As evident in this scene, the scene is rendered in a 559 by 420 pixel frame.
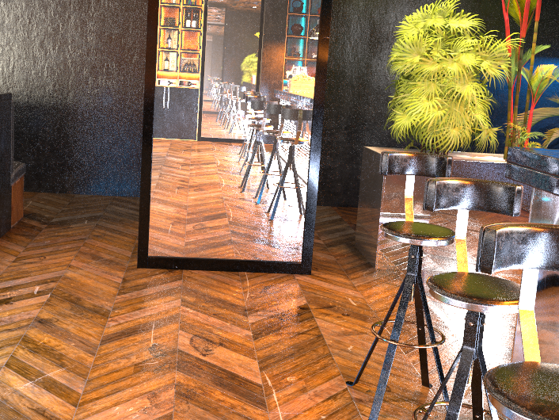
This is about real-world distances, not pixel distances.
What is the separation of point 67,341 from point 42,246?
1.94 m

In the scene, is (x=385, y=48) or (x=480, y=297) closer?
(x=480, y=297)

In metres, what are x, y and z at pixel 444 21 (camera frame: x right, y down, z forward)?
(1.27, -1.45, 5.39)

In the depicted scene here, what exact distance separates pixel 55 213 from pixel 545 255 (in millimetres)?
5578

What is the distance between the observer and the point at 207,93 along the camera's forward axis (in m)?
4.82

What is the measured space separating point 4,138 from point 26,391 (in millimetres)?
2976

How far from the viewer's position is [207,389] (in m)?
3.19

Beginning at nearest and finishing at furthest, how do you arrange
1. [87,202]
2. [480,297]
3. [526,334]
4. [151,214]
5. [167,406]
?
[526,334] < [480,297] < [167,406] < [151,214] < [87,202]

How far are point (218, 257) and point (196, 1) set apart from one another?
5.90 feet

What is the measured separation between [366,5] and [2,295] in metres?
5.03

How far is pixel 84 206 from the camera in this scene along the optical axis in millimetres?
6959

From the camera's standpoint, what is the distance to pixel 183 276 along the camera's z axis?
486cm

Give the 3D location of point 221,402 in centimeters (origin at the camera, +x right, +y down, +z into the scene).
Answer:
(-25, 83, 308)

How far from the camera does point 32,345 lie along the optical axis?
351 centimetres

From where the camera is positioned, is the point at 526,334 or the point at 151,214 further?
the point at 151,214

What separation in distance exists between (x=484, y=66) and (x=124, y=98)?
3924mm

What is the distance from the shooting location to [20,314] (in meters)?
3.93

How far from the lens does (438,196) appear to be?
2.36 meters

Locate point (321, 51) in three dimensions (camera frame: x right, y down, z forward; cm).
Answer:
(29, -110, 483)

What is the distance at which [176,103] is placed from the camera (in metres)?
4.81

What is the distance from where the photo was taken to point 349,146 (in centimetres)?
781

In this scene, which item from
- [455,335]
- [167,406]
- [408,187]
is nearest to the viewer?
[167,406]
